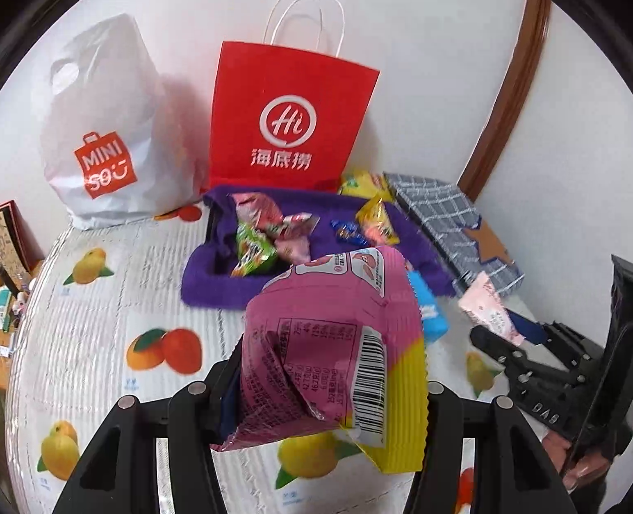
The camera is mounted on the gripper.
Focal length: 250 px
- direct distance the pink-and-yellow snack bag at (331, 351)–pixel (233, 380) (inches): 1.5
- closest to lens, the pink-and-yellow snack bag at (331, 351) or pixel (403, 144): pink-and-yellow snack bag at (331, 351)
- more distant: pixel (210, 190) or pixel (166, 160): pixel (210, 190)
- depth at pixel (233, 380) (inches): 3.0
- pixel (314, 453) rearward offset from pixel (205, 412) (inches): 4.0
